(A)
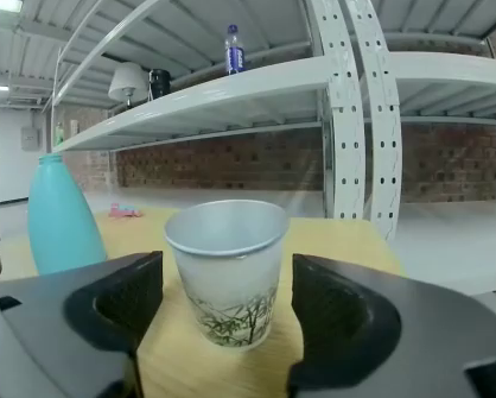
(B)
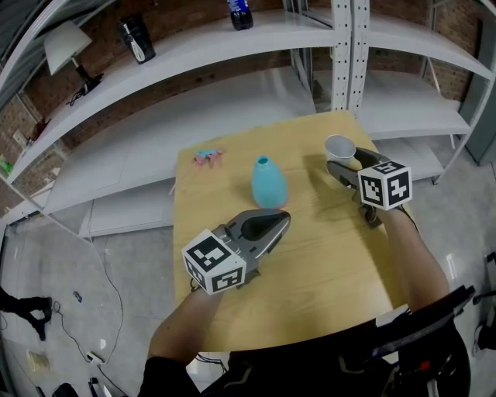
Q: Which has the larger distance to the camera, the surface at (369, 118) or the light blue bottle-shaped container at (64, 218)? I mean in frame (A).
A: the surface at (369, 118)
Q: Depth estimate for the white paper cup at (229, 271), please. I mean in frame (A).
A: 8.0 cm
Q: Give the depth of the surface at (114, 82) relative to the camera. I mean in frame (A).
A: 63.0 cm
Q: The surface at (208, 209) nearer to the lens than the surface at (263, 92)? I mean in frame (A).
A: yep
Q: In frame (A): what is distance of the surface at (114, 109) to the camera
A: 135.5 cm
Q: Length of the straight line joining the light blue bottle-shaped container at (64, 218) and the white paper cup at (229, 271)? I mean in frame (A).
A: 16.7 cm
